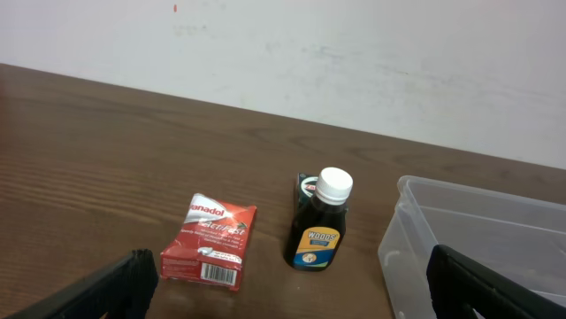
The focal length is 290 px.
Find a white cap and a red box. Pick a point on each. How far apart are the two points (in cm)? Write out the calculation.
White cap: at (334, 185), depth ≈ 24.4 cm
Red box: at (210, 239), depth ≈ 25.7 cm
Gap in the image plane ≈ 11.9 cm
Depth gap = 25.7 - 24.4 = 1.3 cm
Straight-line distance = √(gap in the image plane² + depth gap²) = √(11.9² + 1.3²) = 12.0 cm
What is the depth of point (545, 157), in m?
0.653
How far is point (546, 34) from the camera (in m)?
0.513
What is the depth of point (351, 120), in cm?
61.1
